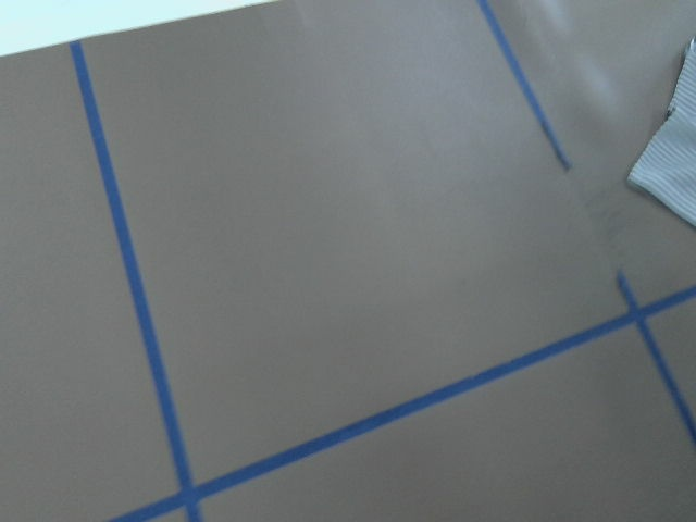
Operator: Depth of the surface at column 72, row 199 from the viewer? Answer in a sentence.
Robot: In this image, the depth of the surface at column 72, row 199 is roughly 41.2cm.
Operator: Estimate the camera's range to the surface at column 65, row 66. Answer in a sentence.
Robot: Along the camera's viewing axis, the surface at column 65, row 66 is 44.3cm out.
Operator: Measure how far the surface at column 184, row 96 and the surface at column 246, row 108 are from each other. Answer in a sentence.
Robot: Between the surface at column 184, row 96 and the surface at column 246, row 108, the distance is 5.5cm.
Operator: what is distance of the surface at column 246, row 108 to the camera
Answer in a sentence.
Robot: The range from the camera to the surface at column 246, row 108 is 45.8cm.
